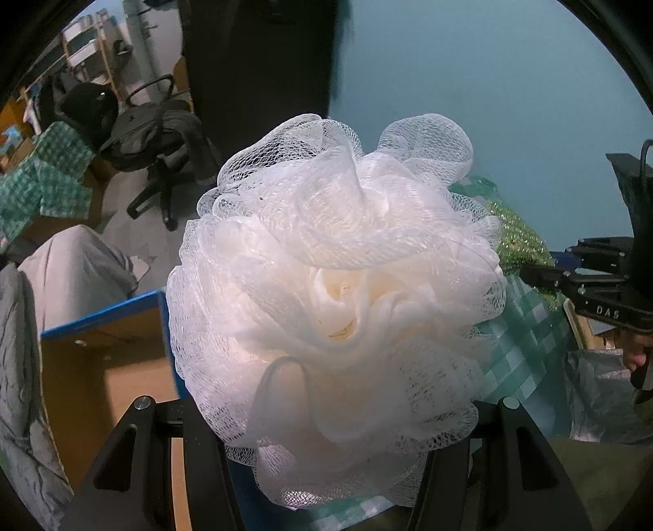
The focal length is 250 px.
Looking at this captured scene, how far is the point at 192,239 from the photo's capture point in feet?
0.270

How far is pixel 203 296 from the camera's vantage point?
73 mm

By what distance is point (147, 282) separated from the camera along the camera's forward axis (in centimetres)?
101.1

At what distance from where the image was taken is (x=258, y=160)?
0.095 m

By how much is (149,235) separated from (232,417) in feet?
4.692

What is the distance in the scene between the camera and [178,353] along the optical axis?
0.073m

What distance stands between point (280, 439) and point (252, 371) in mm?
23

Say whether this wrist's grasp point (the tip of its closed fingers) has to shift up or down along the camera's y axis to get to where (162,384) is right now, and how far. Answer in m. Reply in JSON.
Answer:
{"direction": "down", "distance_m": 0.105}

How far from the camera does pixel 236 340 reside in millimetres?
68

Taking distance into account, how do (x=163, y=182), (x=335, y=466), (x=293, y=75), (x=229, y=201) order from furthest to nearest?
(x=163, y=182) > (x=293, y=75) > (x=229, y=201) > (x=335, y=466)

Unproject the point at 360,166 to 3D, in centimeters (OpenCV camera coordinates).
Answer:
(1.4, -4.2, 9.0)

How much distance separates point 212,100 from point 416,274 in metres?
0.915

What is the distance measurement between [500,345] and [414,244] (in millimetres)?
348

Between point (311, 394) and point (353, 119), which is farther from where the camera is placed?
point (353, 119)

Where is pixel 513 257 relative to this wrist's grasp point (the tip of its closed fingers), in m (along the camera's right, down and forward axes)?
(0.157, -0.049, 0.034)

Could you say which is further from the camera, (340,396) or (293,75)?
(293,75)

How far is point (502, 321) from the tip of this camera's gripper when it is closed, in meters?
0.333

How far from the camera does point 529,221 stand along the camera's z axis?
1.217 feet

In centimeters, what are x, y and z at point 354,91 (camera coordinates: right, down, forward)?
(10.0, -63.0, 69.0)

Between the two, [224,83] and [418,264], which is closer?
[418,264]

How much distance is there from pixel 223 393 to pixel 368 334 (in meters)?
0.045

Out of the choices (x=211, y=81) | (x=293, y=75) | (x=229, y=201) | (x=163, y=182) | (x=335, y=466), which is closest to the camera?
(x=335, y=466)

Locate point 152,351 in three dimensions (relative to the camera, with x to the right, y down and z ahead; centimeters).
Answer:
(-22.6, 10.0, 26.1)

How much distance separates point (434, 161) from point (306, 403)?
0.375ft

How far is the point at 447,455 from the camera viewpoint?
1.84 inches

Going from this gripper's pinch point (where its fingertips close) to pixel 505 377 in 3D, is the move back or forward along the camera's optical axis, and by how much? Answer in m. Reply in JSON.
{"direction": "forward", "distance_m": 0.148}

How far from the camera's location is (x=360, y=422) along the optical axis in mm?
60
